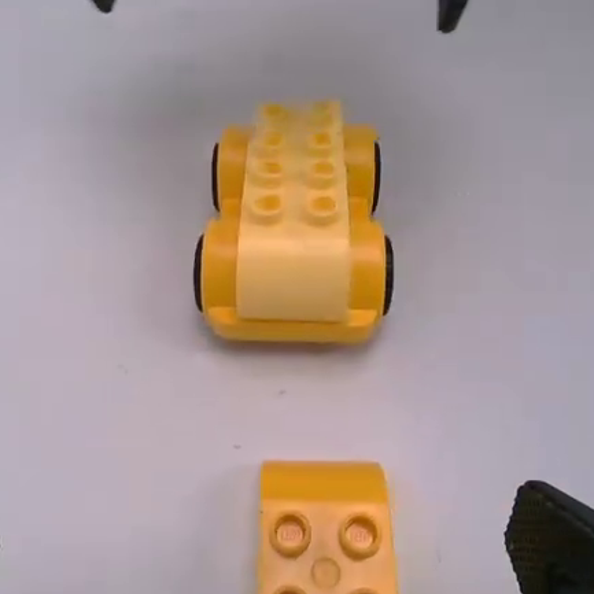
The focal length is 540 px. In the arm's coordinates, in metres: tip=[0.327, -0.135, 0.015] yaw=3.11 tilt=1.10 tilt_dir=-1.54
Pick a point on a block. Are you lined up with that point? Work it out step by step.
Block: at (328, 554)
Going straight down, the gripper lands at: (272, 558)
Offset right in the image ≈ 0.013 m
Offset up in the image ≈ 0.000 m
Image right, in the arm's axes = (cos(yaw), sin(yaw)) = (cos(3.11), sin(3.11)) = (-1.000, 0.032)
Image up, in the arm's axes = (-sin(yaw), cos(yaw)) = (-0.032, -1.000)
Move = offset right × image right + offset up × image up = 0.013 × (-1.000, 0.032) + 0.000 × (-0.032, -1.000) = (-0.013, 0.000) m
Target = tip + move = (0.327, -0.135) + (-0.013, 0.000) = (0.314, -0.135) m
Length of the move = √((-0.013)² + 0.000²) = 0.013 m
Lined up (within 0.02 m)? 0.013 < 0.02, so yes
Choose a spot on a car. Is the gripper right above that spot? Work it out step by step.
Car: at (294, 248)
Going straight down, the gripper lands at: (272, 558)
Offset right in the image ≈ 0.011 m
Offset up in the image ≈ 0.076 m
Image right, in the arm's axes = (cos(yaw), sin(yaw)) = (cos(3.11), sin(3.11)) = (-1.000, 0.032)
Image up, in the arm's axes = (-sin(yaw), cos(yaw)) = (-0.032, -1.000)
Move = offset right × image right + offset up × image up = 0.011 × (-1.000, 0.032) + 0.076 × (-0.032, -1.000) = (-0.013, -0.076) m
Target = tip + move = (0.327, -0.135) + (-0.013, -0.076) = (0.314, -0.211) m
Length of the move = √((-0.013)² + (-0.076)²) = 0.077 m
Lined up (within 0.02 m)? 0.077 ≥ 0.02, so no
